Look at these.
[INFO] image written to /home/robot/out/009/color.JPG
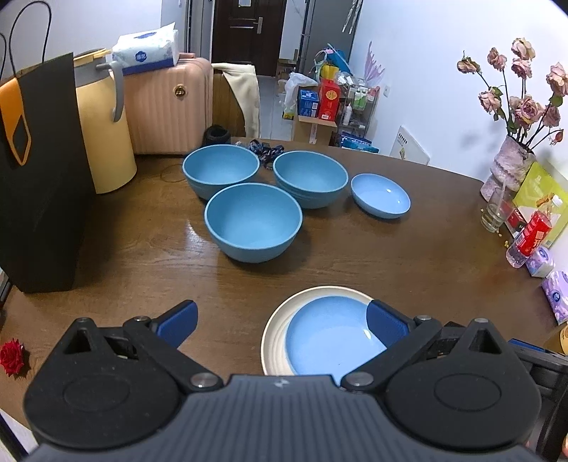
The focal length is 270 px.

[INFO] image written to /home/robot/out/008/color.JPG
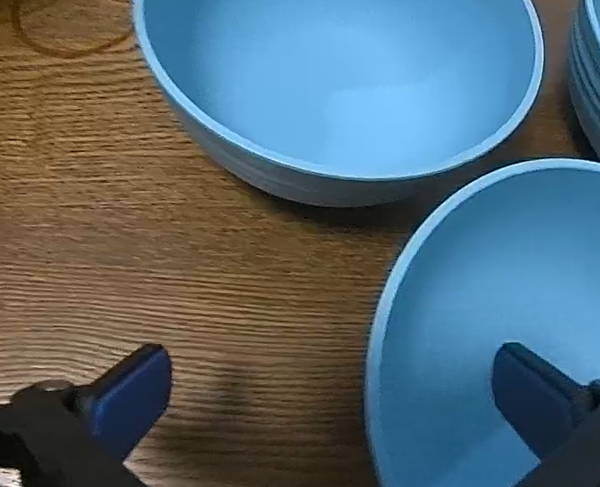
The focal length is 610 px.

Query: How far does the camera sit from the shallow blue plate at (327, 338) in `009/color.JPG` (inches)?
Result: 13.8
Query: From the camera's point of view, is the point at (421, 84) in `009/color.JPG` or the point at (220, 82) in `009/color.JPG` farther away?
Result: point at (421, 84) in `009/color.JPG`
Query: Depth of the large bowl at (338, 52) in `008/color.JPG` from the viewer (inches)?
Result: 10.7
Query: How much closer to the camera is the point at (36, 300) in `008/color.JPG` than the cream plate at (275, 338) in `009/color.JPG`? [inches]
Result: 4.4
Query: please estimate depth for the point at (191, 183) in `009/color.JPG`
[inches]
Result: 18.3
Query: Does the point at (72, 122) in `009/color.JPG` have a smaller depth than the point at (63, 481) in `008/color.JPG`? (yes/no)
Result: no
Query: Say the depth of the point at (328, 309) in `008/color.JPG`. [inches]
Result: 9.4
